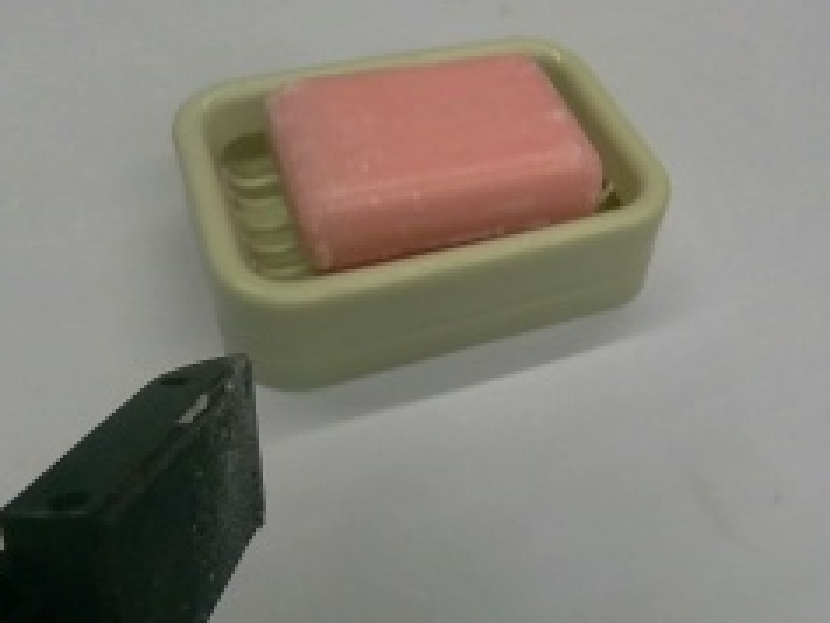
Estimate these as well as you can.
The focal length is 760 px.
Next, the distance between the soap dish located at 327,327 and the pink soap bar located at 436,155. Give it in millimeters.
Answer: 49 mm.
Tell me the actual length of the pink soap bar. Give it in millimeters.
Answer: 74 mm.
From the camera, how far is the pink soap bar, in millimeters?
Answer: 183 mm.
